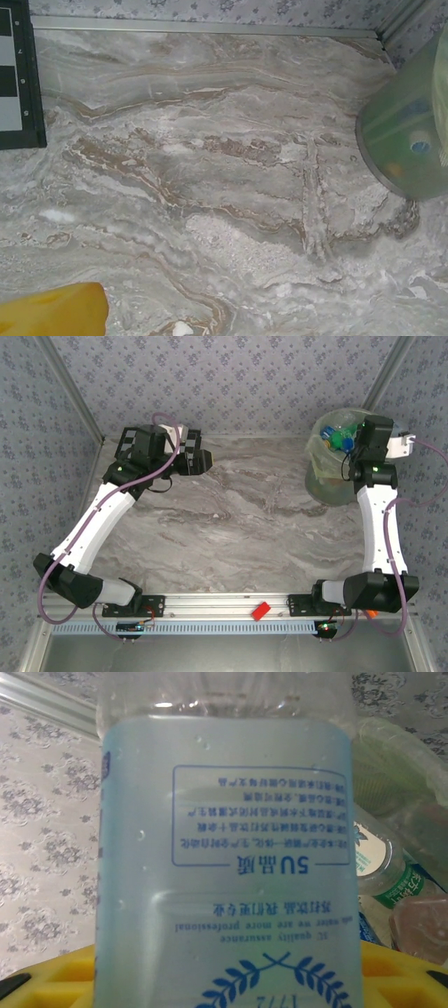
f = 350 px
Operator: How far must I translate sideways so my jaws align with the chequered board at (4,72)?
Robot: left: 11.4 inches
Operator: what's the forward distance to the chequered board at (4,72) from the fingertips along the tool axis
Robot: 11.8 inches
